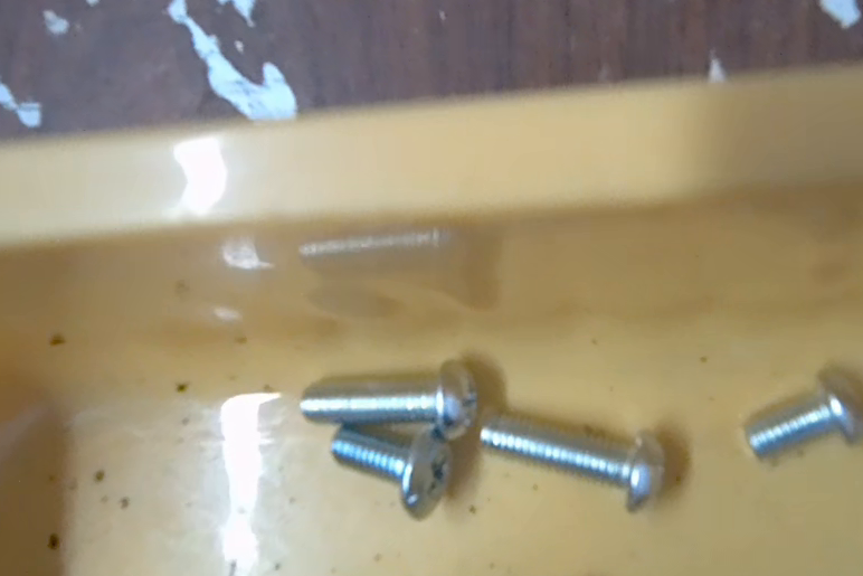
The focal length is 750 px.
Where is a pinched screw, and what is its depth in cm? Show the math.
Location: (368, 400)
Edge pixels: (301, 398), (477, 398)
Size in the image = 477 - 301 = 176 px
Real size: about 2.4 cm
Depth = focal length * real size / size in the image = 750 * 2.4 / 176 = 10.2 cm
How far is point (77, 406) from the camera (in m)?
0.111
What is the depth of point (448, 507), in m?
0.104
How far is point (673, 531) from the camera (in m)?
0.100
